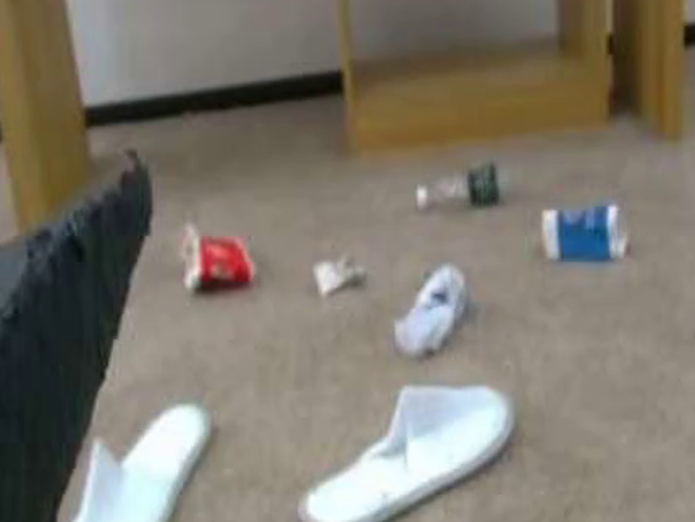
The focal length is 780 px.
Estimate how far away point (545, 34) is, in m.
2.125
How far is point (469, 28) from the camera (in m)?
2.118
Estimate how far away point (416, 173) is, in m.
1.583
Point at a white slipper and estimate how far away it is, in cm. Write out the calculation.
Location: (448, 433)
Endpoints: (301, 506), (502, 395)
Size in pixels = sqrt((502 - 301)**2 + (506 - 395)**2) = 230 px
Physical size ~ 24.4 cm
Depth = focal length * physical size / size in pixels = 780 * 24.4 / 230 = 82.7 cm
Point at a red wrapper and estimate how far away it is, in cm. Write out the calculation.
Location: (217, 264)
Endpoints: (183, 260), (249, 255)
Size in pixels = sqrt((249 - 183)**2 + (260 - 255)**2) = 66 px
Physical size ~ 10.6 cm
Depth = focal length * physical size / size in pixels = 780 * 10.6 / 66 = 125.3 cm
